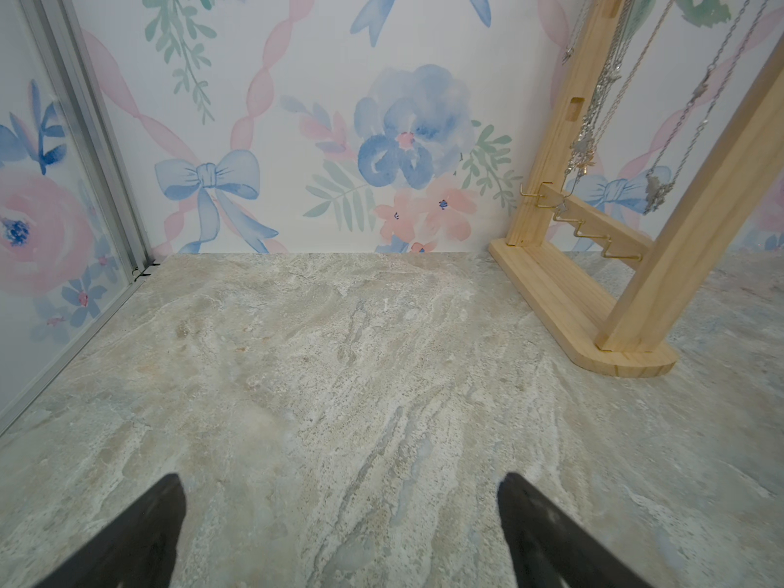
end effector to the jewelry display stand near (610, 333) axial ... 7.0 in.
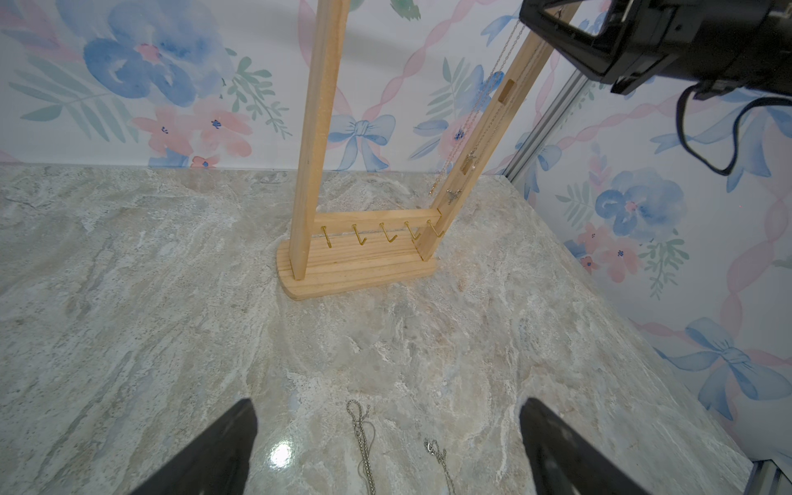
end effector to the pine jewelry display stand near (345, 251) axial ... 12.1 in.
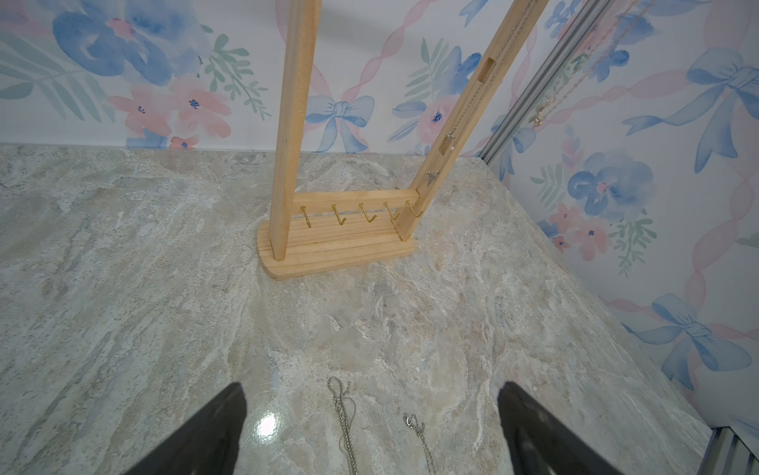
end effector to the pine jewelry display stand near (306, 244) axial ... 10.8 in.
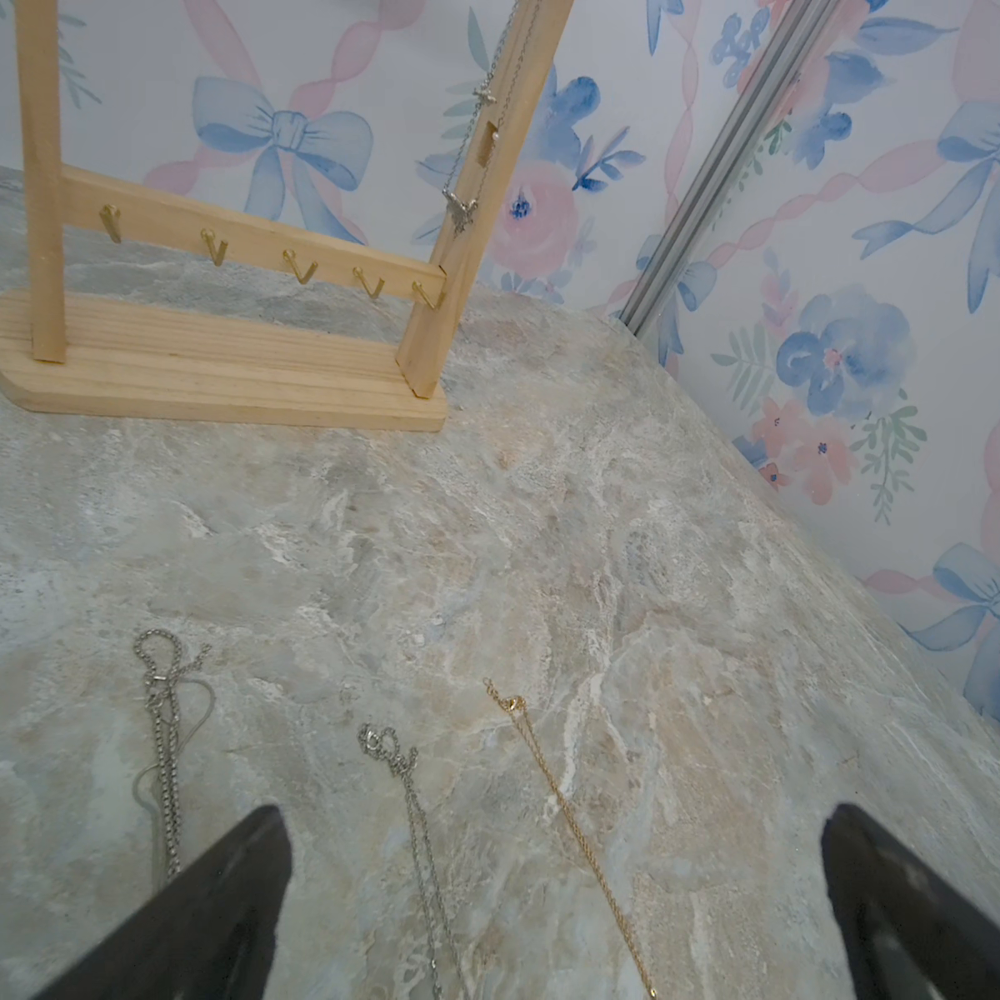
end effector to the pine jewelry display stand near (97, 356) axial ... 9.4 in.
